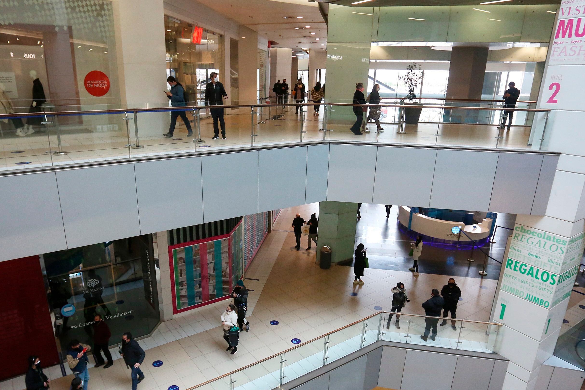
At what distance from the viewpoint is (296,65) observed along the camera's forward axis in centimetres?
4180

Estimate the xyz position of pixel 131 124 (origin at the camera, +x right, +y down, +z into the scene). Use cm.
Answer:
(-296, -127, 732)

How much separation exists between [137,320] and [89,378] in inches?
87.1

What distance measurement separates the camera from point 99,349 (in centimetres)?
833

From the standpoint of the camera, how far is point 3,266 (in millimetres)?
7677

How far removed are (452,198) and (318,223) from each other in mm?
6462

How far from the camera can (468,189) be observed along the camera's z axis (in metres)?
9.54

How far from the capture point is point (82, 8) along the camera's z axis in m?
9.68

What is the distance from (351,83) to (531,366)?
9.43 meters

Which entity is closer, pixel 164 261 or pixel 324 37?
pixel 164 261

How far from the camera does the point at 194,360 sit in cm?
882

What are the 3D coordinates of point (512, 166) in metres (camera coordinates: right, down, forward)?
(4.62, -0.56, 9.21)

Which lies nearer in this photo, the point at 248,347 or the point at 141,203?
the point at 141,203

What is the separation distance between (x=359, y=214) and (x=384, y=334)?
10945mm

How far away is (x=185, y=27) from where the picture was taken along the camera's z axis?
531 inches

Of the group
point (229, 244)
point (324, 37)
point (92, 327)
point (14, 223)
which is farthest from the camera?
point (324, 37)

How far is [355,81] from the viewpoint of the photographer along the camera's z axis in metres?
14.0

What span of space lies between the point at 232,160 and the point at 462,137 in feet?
16.7

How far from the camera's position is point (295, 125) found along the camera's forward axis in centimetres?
960

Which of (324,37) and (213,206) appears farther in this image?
(324,37)

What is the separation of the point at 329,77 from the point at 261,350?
9060 millimetres

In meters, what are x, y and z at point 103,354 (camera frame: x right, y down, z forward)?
(-4.32, 3.64, 8.67)

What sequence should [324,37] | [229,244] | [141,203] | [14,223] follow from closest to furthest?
1. [14,223]
2. [141,203]
3. [229,244]
4. [324,37]
